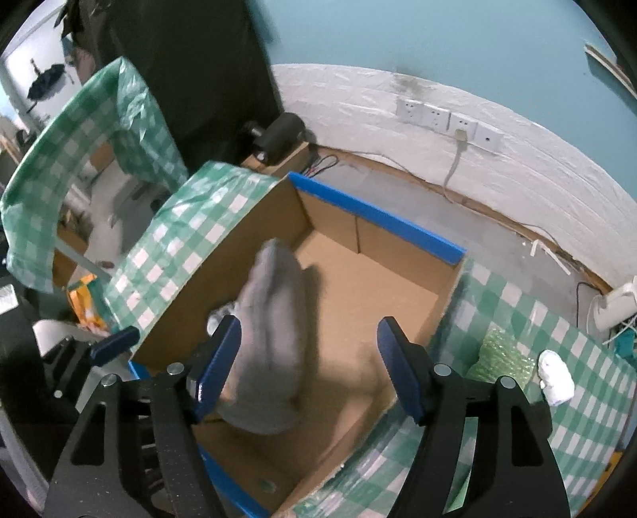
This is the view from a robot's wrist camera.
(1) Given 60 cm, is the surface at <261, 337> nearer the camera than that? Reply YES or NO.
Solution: YES
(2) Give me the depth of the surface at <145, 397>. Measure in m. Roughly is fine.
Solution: Approximately 0.06 m
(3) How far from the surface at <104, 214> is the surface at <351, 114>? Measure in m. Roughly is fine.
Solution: Approximately 1.66 m
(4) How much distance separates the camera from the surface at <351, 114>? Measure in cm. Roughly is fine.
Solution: Approximately 75 cm
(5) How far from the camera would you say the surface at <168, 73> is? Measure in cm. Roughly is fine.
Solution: Approximately 45 cm
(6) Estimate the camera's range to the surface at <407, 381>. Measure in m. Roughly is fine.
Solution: Approximately 0.08 m
